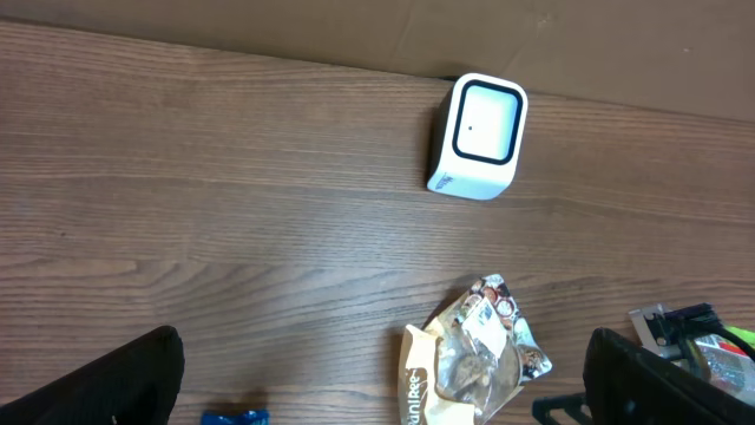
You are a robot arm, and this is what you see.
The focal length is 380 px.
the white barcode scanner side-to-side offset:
4.5 inches right.
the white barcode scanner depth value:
16.4 inches.
